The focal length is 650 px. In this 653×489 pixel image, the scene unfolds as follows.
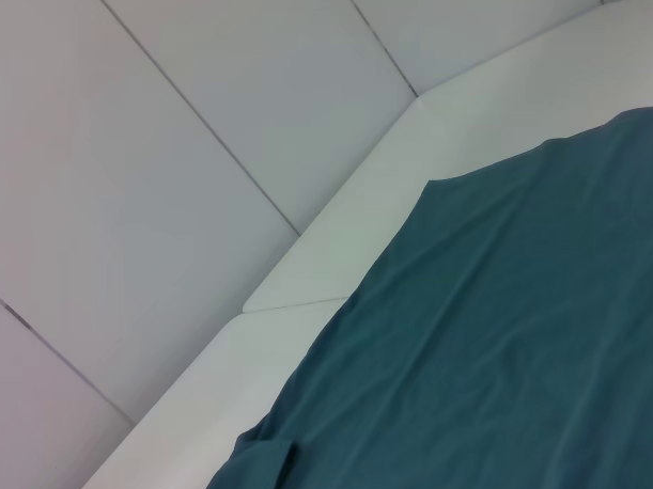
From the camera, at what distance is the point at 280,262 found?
1.05 metres

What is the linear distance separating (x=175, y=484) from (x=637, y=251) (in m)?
0.51

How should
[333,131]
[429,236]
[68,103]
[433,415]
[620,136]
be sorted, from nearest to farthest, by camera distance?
1. [433,415]
2. [620,136]
3. [429,236]
4. [68,103]
5. [333,131]

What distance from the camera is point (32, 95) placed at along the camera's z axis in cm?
90.9

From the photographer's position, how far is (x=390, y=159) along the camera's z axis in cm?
106.9

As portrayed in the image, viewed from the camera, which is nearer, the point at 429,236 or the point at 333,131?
the point at 429,236

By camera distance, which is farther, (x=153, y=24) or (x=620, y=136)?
(x=153, y=24)

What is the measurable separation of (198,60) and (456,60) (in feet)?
1.49

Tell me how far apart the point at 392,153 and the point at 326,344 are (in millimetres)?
493

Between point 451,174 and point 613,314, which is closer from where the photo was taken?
point 613,314

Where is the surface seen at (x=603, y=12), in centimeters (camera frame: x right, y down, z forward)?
(39.4, -33.1, 92.8)

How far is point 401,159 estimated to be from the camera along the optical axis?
3.368ft

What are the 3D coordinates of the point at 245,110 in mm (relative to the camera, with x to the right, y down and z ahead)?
(-132, -218, 1059)

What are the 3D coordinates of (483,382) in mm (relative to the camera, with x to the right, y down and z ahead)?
(112, 99, 462)

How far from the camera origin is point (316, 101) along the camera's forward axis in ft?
3.72

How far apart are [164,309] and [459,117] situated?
1.786ft

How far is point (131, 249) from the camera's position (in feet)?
3.22

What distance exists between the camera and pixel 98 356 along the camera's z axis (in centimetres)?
96.2

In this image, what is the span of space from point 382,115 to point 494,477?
2.980ft

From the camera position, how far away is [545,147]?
69.5cm

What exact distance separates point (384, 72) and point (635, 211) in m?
0.79

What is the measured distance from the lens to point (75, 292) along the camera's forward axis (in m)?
0.94

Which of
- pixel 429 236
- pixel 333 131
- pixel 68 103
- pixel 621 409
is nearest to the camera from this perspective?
pixel 621 409
